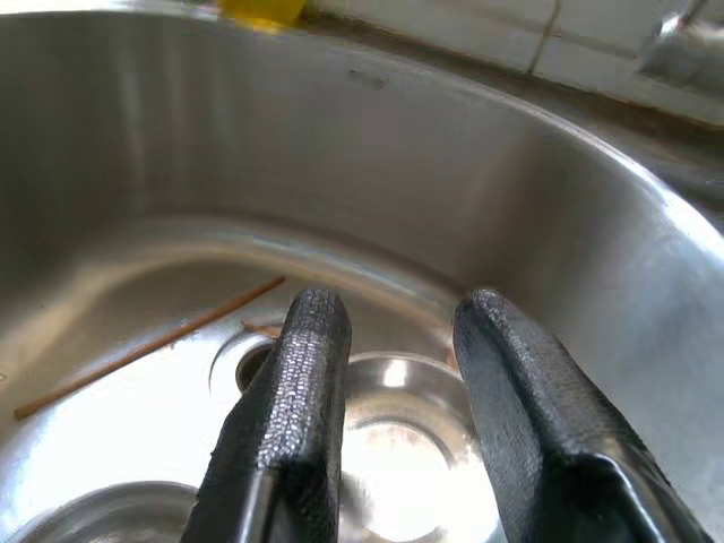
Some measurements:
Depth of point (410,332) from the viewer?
roughly 404 millimeters
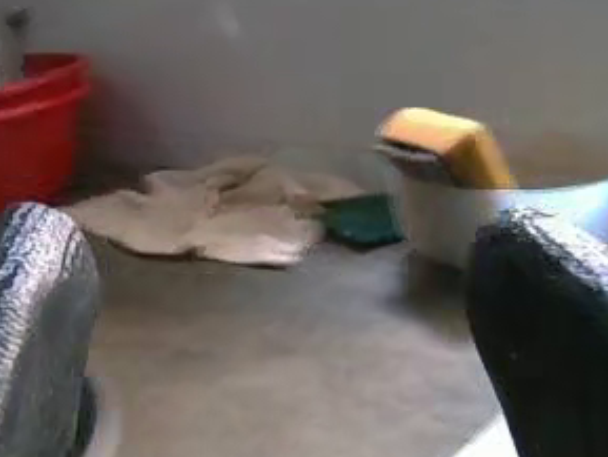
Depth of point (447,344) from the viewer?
roughly 409 millimeters
